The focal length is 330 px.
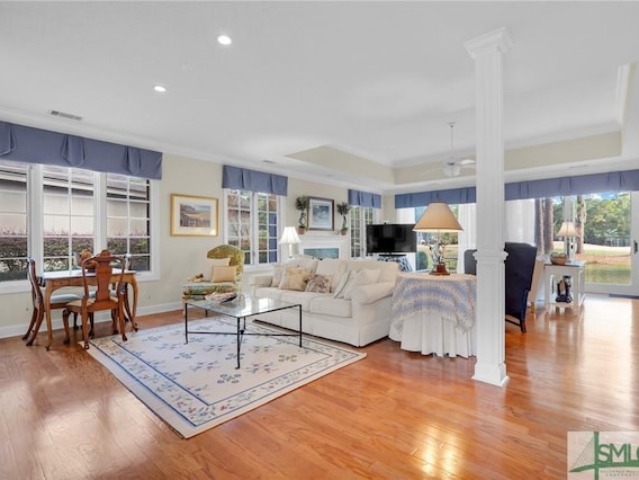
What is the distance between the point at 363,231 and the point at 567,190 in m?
4.53

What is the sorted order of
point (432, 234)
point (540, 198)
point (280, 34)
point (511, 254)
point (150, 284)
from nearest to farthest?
point (280, 34) < point (511, 254) < point (150, 284) < point (540, 198) < point (432, 234)

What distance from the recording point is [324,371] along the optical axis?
9.44 ft

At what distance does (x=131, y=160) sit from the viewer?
4.90 m

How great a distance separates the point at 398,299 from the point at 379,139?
3199mm

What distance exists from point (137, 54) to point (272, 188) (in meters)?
3.97

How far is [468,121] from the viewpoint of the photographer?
478 cm

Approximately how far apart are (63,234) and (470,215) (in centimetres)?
805

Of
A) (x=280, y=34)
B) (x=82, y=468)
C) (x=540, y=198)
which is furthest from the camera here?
(x=540, y=198)

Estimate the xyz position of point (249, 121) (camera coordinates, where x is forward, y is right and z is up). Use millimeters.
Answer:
(4338, -916, 1551)

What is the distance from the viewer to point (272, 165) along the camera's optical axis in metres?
6.46

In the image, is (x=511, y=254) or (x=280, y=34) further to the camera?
(x=511, y=254)

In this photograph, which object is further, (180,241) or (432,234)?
(432,234)

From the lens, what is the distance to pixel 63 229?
4.50 meters

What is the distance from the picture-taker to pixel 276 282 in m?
4.71

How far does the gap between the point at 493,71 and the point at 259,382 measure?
3091mm

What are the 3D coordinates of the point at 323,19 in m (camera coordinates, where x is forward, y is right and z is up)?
(2.38, 0.03, 1.58)

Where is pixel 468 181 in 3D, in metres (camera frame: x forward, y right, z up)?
(7.71, 3.49, 1.36)

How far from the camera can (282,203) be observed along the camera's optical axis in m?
6.96

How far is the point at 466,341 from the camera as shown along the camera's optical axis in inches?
125

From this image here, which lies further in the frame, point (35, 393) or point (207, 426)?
point (35, 393)

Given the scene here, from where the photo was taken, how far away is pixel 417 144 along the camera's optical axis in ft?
20.0

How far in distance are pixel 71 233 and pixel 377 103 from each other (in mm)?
4411
